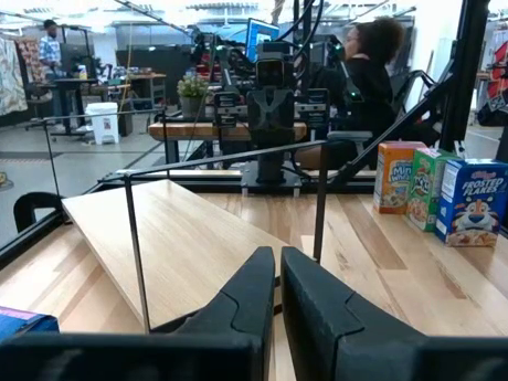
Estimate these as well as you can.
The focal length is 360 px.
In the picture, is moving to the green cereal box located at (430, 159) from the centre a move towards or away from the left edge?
away from

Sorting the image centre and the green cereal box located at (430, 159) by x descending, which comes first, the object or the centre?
the object

